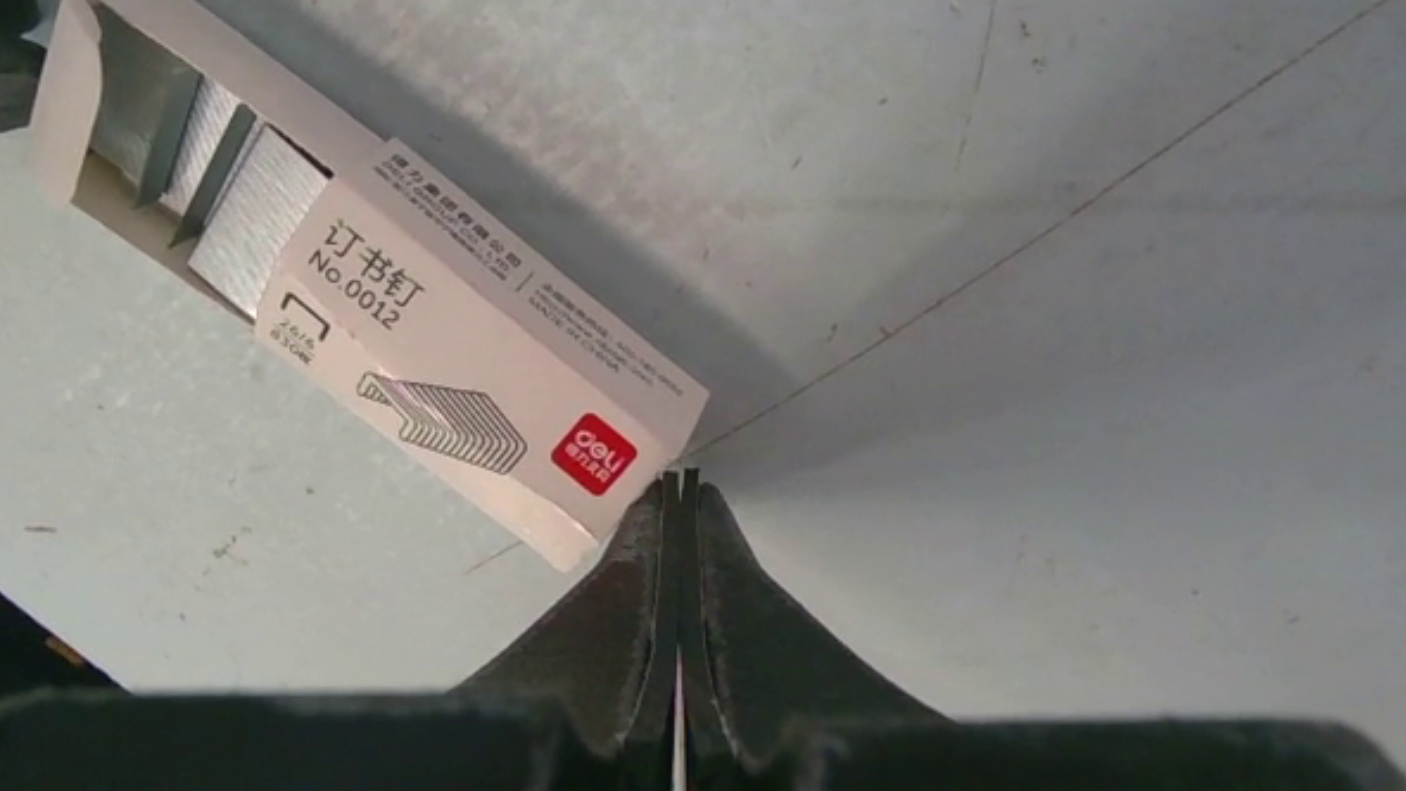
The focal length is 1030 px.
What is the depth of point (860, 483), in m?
0.149
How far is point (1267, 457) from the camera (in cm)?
13.5
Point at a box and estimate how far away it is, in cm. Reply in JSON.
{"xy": [412, 309], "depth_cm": 12.5}
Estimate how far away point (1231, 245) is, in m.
0.121
